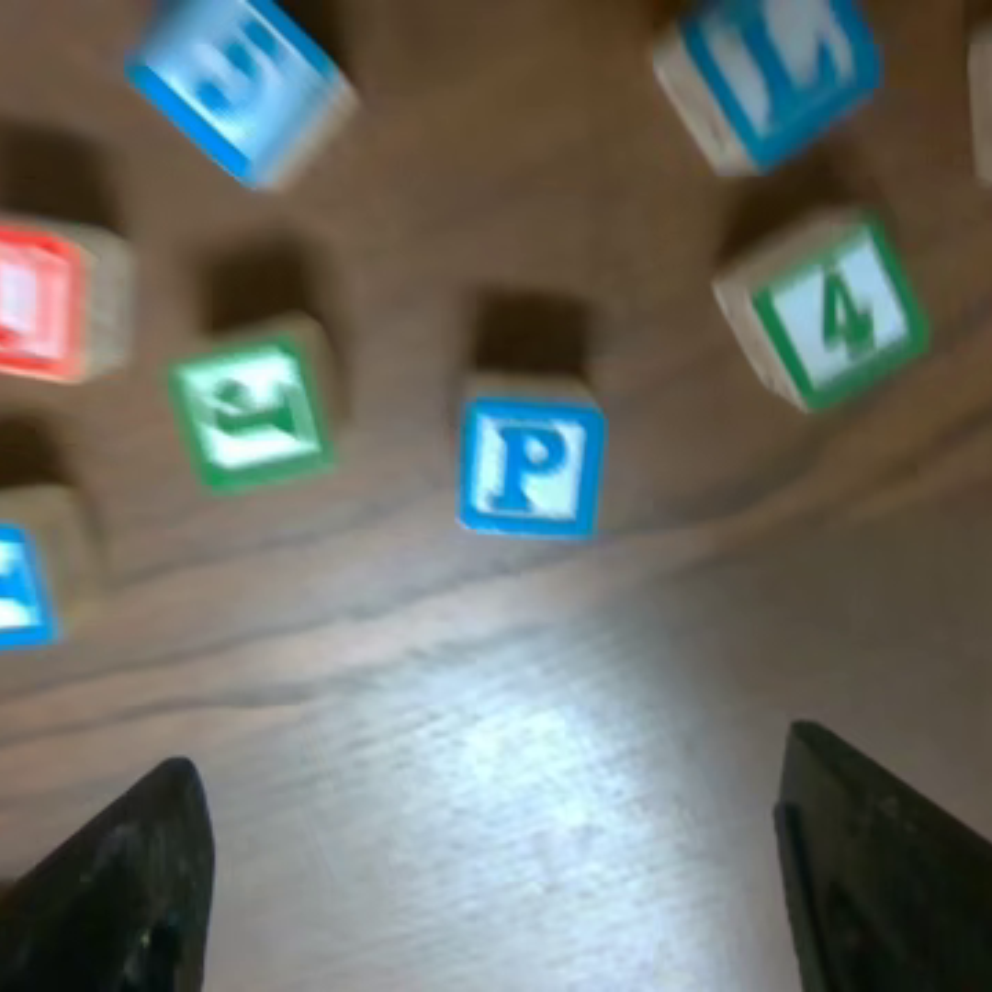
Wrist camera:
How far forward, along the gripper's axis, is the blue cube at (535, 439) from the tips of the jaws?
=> about 11.0 cm
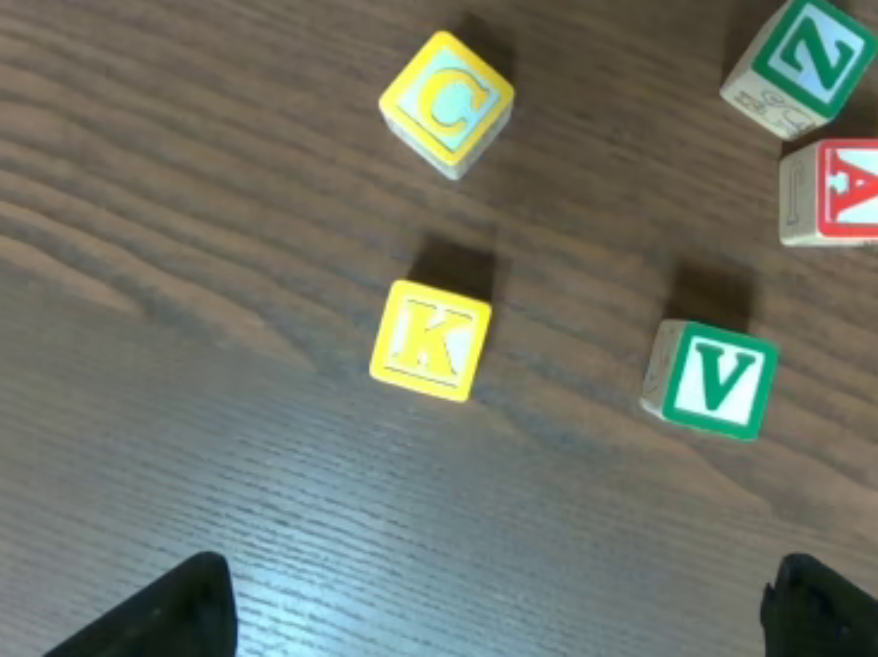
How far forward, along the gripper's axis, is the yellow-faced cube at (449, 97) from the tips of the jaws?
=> about 16.1 cm
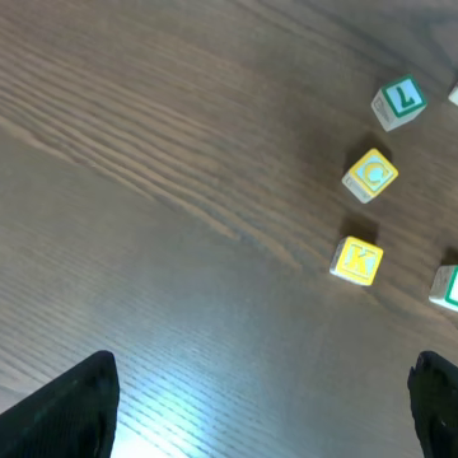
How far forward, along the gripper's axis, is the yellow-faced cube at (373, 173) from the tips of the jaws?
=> about 24.4 cm
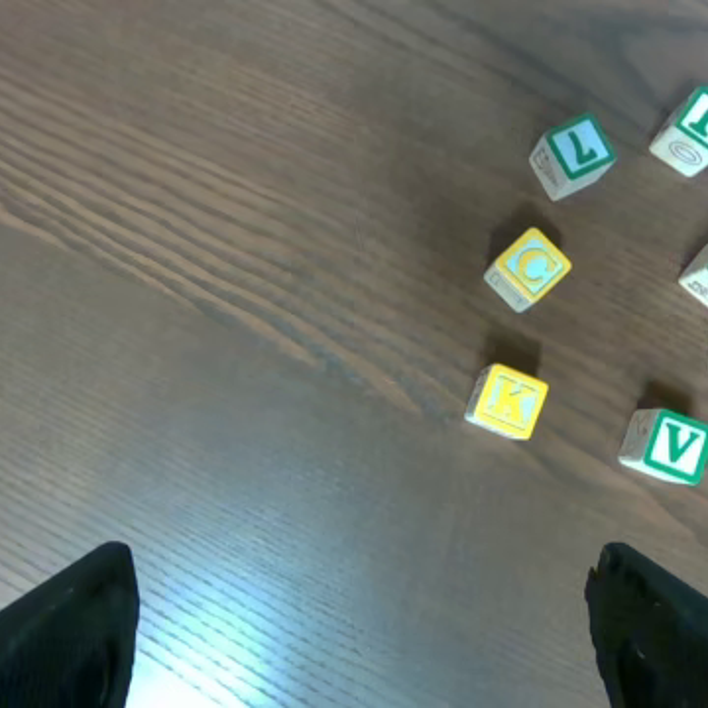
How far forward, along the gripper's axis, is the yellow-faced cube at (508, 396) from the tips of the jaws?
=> about 20.7 cm
